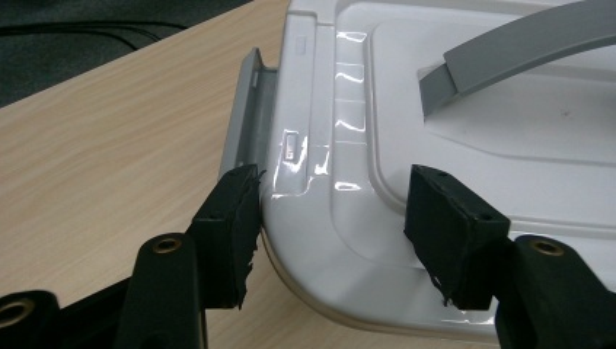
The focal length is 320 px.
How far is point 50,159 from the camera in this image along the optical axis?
254mm

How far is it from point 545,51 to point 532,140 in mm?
40

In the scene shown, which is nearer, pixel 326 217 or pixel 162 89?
pixel 326 217

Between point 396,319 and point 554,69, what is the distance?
141 mm

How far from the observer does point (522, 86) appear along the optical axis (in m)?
0.139

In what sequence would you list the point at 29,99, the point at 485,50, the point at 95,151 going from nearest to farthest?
the point at 485,50, the point at 95,151, the point at 29,99

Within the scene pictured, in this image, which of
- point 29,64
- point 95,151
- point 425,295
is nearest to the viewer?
point 425,295

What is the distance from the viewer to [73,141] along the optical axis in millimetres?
263

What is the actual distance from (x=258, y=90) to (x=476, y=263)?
0.109 metres

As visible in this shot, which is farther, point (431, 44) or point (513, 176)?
point (431, 44)

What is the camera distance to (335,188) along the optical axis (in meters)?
0.102

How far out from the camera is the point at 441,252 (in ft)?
0.249

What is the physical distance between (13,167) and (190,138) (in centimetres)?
13.8

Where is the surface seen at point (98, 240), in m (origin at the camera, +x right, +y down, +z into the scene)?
(-0.151, 0.048, 0.226)

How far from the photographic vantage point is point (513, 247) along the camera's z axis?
2.52 inches

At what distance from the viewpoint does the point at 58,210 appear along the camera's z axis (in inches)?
9.25

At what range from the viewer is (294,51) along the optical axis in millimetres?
131

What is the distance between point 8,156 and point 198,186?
0.521 ft

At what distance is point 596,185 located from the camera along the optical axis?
10.9 cm

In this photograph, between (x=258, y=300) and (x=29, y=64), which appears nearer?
(x=258, y=300)

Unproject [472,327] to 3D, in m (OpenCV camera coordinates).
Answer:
(0.042, 0.039, 0.079)

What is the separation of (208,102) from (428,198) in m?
0.250

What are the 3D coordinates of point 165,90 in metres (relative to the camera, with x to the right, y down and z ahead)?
(-0.133, -0.078, 0.292)
